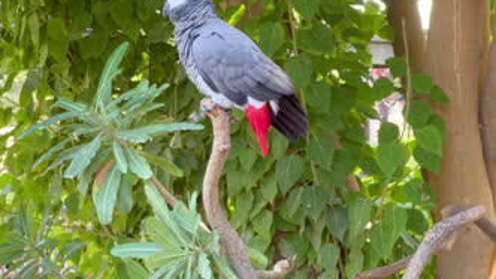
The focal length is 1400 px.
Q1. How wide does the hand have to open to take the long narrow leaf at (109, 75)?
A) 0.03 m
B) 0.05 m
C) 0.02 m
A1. C) 0.02 m

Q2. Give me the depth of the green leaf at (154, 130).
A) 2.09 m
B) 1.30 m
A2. A) 2.09 m

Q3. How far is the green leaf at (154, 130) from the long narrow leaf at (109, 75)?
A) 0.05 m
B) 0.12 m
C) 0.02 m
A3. B) 0.12 m

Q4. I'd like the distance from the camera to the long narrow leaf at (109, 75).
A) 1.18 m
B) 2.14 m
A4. B) 2.14 m

